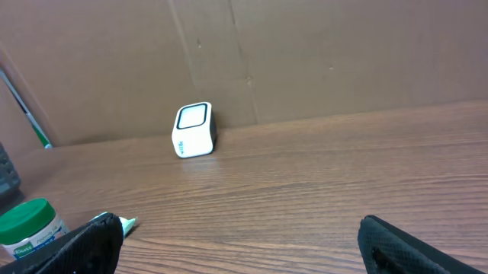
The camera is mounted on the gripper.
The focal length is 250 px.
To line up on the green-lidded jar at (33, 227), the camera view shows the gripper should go down.
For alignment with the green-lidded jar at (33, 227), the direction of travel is left.
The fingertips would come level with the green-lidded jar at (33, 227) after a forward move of 17.5 cm.
